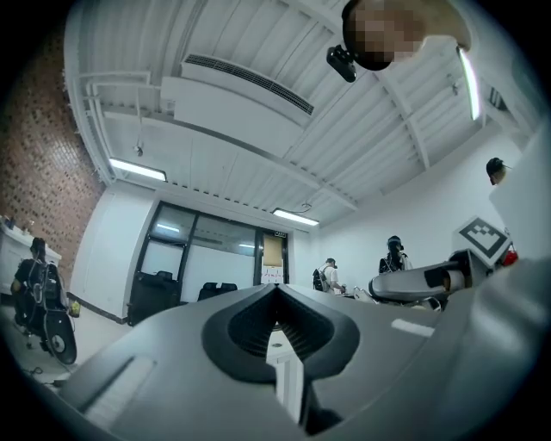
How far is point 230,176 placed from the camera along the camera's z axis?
2361 mm

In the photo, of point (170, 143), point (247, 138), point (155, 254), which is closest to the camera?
point (247, 138)

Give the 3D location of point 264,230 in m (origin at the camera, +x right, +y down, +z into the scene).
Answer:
(-0.301, 0.304, 3.756)

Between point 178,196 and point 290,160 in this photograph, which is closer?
point 290,160

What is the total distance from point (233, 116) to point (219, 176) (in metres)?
1.389

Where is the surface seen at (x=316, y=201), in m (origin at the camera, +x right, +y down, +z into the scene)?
(0.982, -0.450, 2.987)

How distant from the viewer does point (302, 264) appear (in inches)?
137.54

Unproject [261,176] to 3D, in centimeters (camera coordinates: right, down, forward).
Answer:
(-26.0, -83.1, 237.5)

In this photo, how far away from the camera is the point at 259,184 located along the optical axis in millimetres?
2587

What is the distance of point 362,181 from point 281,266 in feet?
9.620

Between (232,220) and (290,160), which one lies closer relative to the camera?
(290,160)

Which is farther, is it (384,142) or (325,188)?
(325,188)

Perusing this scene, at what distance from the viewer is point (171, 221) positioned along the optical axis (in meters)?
2.542

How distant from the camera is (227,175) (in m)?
2.339

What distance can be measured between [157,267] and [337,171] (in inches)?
157.01

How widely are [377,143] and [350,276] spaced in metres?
2.803

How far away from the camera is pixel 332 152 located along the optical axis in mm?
1863

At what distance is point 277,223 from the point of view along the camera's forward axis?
3.559 metres

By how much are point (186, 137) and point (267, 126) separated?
133.2cm

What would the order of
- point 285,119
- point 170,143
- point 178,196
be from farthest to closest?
1. point 178,196
2. point 170,143
3. point 285,119

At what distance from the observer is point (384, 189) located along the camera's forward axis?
2.423 metres

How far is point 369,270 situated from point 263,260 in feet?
8.413

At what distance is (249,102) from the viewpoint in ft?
3.371
